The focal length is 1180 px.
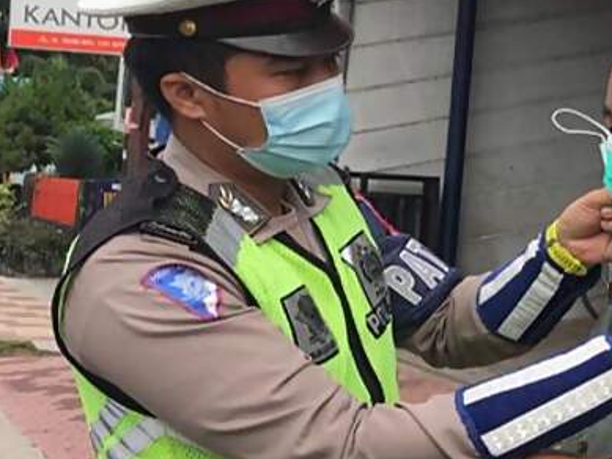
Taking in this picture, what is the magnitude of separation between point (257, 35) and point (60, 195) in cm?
1506

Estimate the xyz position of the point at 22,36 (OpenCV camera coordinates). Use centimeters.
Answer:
(-288, -196, 1212)

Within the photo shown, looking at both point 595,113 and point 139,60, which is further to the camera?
point 595,113

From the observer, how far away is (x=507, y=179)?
10.6 metres

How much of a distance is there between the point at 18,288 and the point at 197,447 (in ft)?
41.6

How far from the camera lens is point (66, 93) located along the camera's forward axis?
19943mm

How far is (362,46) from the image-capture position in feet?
33.9

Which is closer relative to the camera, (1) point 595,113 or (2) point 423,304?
(2) point 423,304

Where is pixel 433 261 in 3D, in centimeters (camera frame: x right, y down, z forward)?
(20, 5, 189)

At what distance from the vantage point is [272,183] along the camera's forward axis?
1.62 metres

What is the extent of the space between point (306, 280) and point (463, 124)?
8940 mm

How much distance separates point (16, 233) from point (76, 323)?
1454 cm

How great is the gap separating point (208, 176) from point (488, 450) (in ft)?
1.76

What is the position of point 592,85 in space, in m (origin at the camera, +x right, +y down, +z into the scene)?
(2.53, -1.27, 10.36)

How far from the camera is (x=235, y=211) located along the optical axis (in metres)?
1.50

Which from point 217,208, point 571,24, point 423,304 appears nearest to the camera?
point 217,208

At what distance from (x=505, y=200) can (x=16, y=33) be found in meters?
5.37

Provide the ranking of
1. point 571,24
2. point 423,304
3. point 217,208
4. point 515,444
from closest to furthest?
point 515,444
point 217,208
point 423,304
point 571,24

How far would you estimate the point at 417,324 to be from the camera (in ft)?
6.06

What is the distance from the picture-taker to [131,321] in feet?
4.35

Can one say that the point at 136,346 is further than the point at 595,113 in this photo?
No

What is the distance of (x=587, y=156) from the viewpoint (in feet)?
33.5

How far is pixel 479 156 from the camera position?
10574mm
